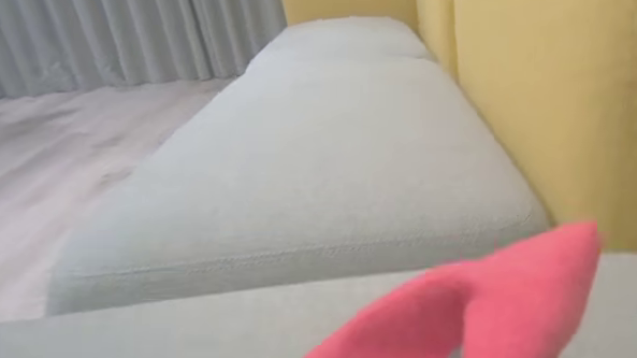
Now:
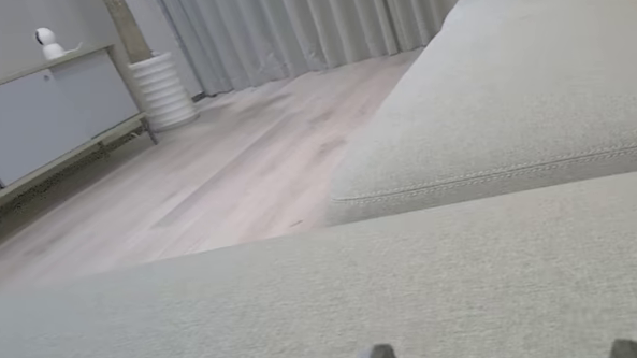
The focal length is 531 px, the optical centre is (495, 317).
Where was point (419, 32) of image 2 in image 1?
[235, 61]
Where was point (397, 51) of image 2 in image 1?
[210, 76]
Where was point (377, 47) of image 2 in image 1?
[187, 70]
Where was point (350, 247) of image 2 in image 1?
[31, 357]
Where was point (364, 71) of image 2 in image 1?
[170, 94]
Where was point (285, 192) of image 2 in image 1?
[50, 228]
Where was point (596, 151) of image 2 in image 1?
[339, 242]
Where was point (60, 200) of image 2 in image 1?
out of view
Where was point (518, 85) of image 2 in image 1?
[280, 165]
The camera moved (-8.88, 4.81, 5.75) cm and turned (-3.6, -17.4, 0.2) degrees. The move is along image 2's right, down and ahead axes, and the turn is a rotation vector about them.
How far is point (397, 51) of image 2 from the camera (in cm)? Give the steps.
Same point in image 1: (210, 76)
Lens distortion: small
Without the rotation = (210, 76) rotated by (3.6, 17.4, -0.2) degrees = (388, 63)
Shift in y = 63 - 51 = 12 px
Pixels from centre = 63 - 317 = -254 px
Depth = (focal length · move down - pixels from centre · move ahead) / shift = (531 · 4.81 - (-254) · 5.75) / 12 = (2554.11 - (-1460.5)) / 12 = 4014.61 / 12 = 334.6 cm
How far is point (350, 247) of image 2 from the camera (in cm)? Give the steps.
Same point in image 1: (31, 357)
Lens distortion: too large to triangulate
Depth ≈ 34.4 cm
